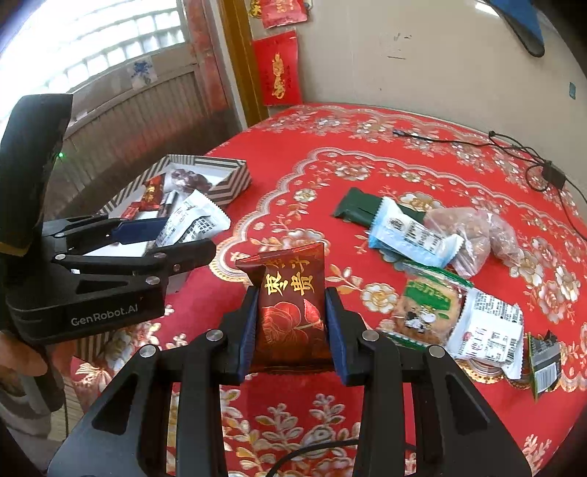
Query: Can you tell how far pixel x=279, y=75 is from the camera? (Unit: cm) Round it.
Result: 59 centimetres
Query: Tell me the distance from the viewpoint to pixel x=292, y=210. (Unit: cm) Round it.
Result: 26 centimetres
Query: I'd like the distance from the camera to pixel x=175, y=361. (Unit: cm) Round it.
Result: 7 centimetres
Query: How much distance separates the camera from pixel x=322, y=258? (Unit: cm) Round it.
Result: 12 centimetres
